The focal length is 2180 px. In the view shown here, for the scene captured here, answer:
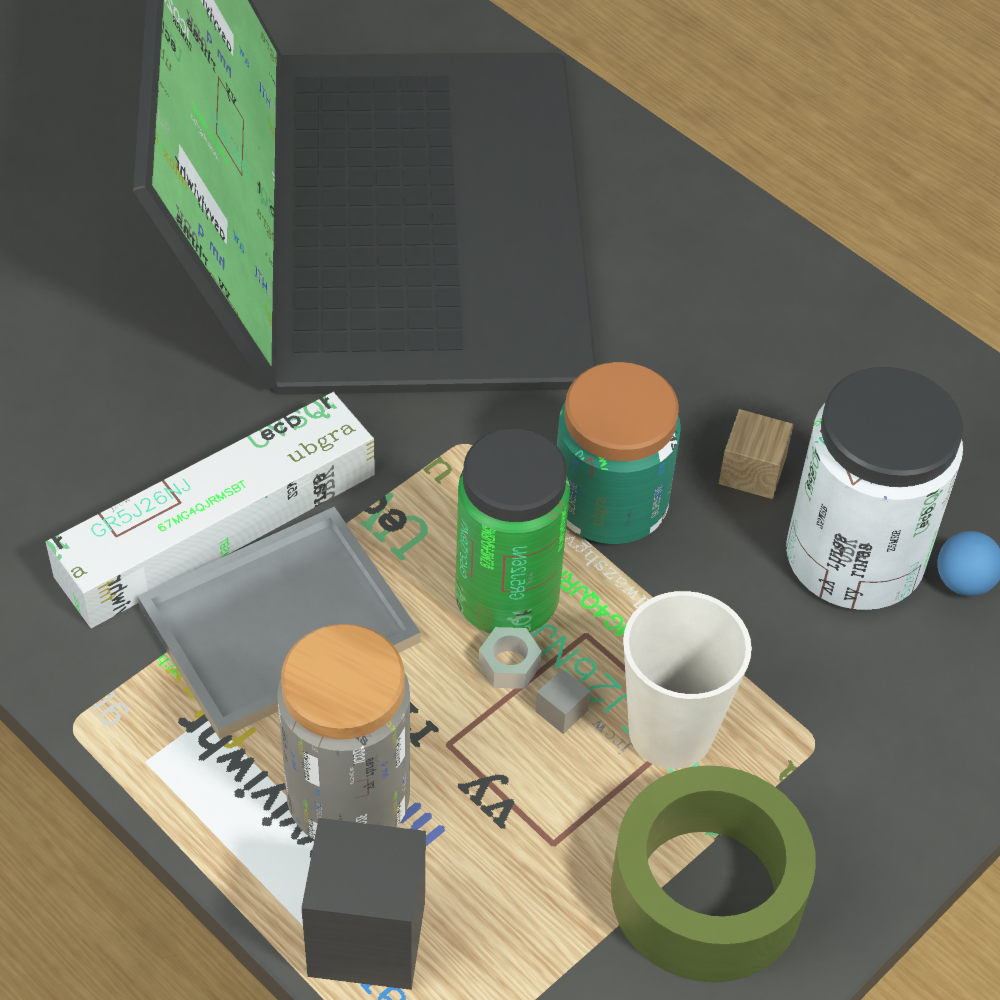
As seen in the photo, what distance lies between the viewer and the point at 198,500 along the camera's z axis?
132.1cm

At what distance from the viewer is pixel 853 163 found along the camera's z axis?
277.7cm

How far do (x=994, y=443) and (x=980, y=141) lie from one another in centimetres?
148.4

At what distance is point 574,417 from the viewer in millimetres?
1292

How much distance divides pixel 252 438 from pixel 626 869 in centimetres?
37.1

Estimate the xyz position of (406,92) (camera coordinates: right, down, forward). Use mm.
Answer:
(-68, -296, 1581)

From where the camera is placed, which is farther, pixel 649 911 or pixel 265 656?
pixel 265 656

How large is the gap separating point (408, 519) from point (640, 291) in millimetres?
250

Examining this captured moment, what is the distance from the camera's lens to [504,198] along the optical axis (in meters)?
1.520

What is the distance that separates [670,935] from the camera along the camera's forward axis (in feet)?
3.790

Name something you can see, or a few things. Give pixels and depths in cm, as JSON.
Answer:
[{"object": "ball", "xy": [969, 563], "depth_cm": 131.6}, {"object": "jar", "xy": [345, 728], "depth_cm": 112.2}]

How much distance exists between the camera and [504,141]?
5.099 feet

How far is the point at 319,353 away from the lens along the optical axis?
143.0cm

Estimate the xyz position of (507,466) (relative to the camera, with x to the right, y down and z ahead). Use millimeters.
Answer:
(4, -19, 1227)

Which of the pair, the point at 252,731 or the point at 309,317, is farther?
the point at 309,317

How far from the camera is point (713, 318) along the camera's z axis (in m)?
1.476

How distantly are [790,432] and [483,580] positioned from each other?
237mm

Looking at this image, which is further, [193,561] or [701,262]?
[701,262]
